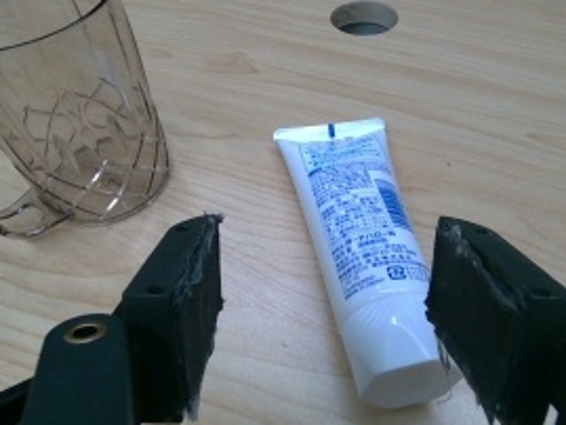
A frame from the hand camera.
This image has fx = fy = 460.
To make the mug bump the white toothpaste tube by a sideways shove, should the shove go leftward or rightward, as the camera sees it?
[A] rightward
[B] leftward

A

Which way do you tap the mug, right or left in this view, to open the gap between it and the white toothpaste tube?
[A] right
[B] left

B

